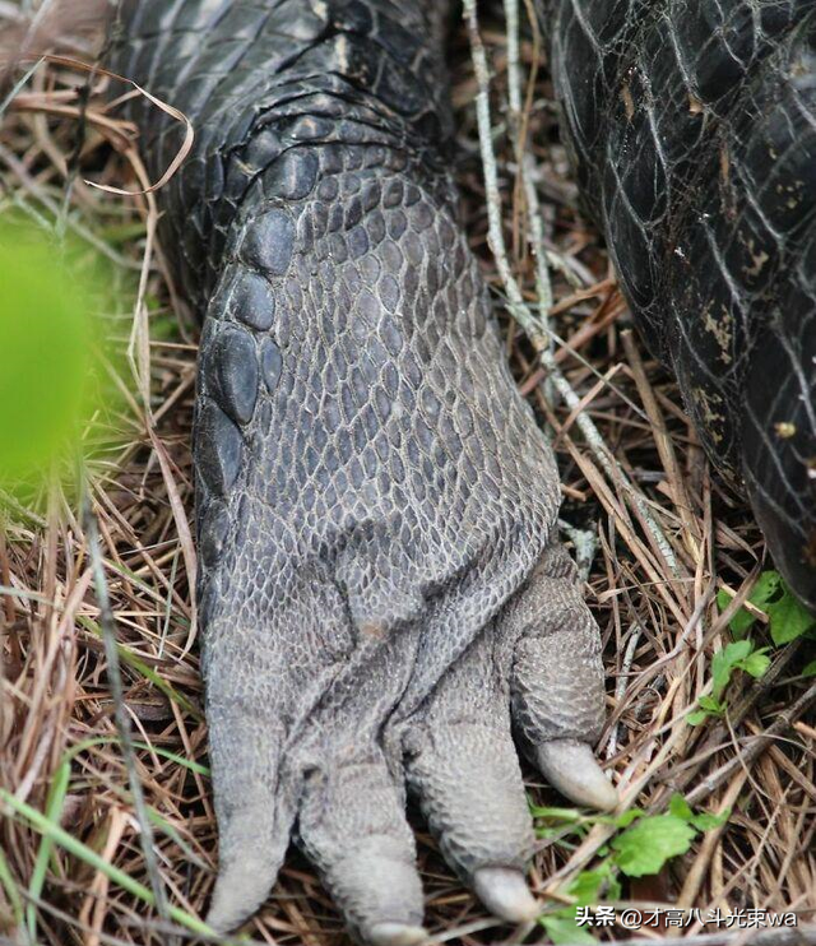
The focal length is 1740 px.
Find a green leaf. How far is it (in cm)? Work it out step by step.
Position in the image: (46, 843)
Edge pixels: (31, 940), (64, 763)
Apparent size = √((64 − 31)² + (940 − 763)²) = 180 px
Actual size ≈ 5.6 cm
Depth = focal length × actual size ÷ apparent size = 1740 × 5.6 ÷ 180 = 54.1 cm
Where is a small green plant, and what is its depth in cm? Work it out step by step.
Position in the image: (724, 675)
Edge pixels: (690, 723), (754, 644)
Apparent size = √((754 − 690)² + (723 − 644)²) = 102 px
Actual size ≈ 3.5 cm
Depth = focal length × actual size ÷ apparent size = 1740 × 3.5 ÷ 102 = 59.7 cm
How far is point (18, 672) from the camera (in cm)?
57.4
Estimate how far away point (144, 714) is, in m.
0.602
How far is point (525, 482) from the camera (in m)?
0.628
